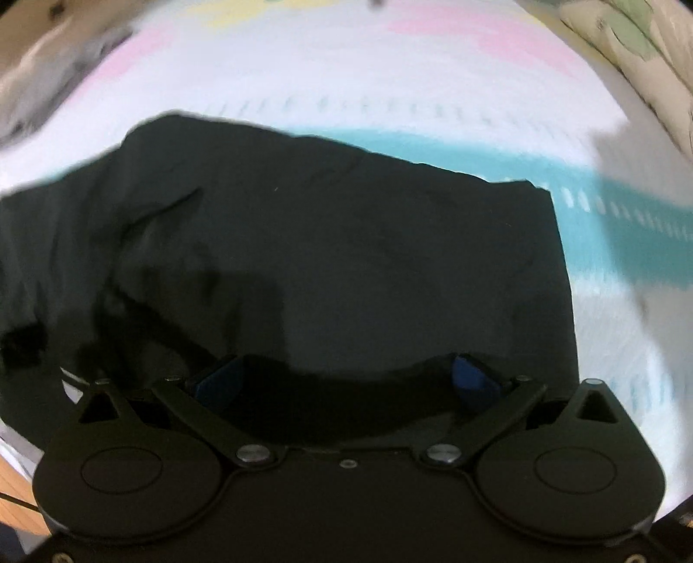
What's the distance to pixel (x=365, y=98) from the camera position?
Around 23.2 centimeters.
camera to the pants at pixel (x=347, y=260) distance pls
Around 15.8 centimeters.
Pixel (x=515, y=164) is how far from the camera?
Around 20.6 centimeters.
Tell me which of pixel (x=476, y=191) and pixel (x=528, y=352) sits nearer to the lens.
Pixel (x=528, y=352).
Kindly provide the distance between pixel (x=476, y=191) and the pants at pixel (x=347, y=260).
Around 8.5 centimeters.
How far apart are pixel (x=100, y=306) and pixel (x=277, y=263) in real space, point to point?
Around 11.6 centimeters.
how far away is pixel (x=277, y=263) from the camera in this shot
Around 15.8 centimeters.
